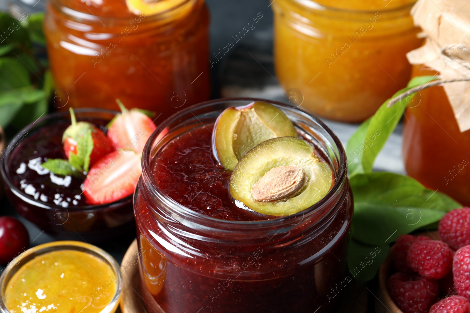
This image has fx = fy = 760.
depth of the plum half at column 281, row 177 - 0.272 m
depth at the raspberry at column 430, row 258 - 0.296 m
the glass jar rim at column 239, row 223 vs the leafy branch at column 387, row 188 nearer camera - the glass jar rim
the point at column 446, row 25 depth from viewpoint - 0.312 m
